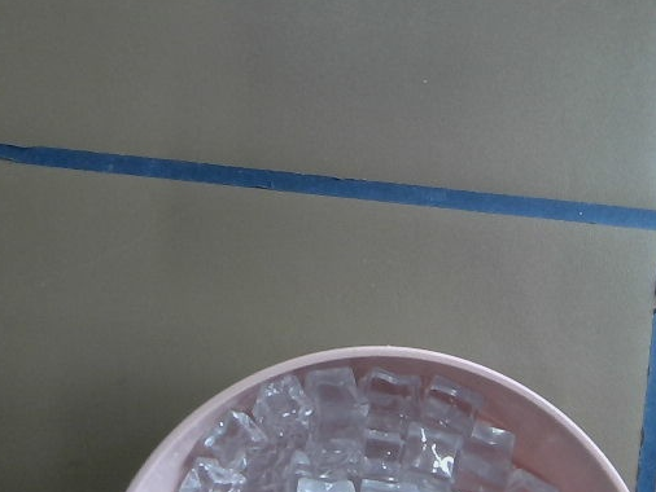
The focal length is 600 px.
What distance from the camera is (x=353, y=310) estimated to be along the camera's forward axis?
1.007ft

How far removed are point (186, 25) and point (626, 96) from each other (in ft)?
0.755

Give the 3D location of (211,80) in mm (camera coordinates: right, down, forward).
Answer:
(-60, -85, 311)

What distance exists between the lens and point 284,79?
311 millimetres

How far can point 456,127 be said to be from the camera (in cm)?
31.1

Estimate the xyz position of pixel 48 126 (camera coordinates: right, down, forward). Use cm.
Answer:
(-14.5, -6.2, 31.0)

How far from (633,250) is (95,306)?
0.911 feet

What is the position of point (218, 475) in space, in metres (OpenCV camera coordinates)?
(-0.047, 0.099, 0.254)

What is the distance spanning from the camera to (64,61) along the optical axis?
31.1 cm

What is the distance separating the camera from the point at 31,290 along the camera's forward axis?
0.307 meters

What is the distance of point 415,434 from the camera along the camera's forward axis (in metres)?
0.254

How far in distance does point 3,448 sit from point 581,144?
0.336 m

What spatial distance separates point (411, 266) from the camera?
0.308 meters

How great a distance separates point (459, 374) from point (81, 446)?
0.657ft

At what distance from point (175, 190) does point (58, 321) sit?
0.091m

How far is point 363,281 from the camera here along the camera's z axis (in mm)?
308

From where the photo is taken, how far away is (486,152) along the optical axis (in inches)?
12.22

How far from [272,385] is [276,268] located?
0.253 ft
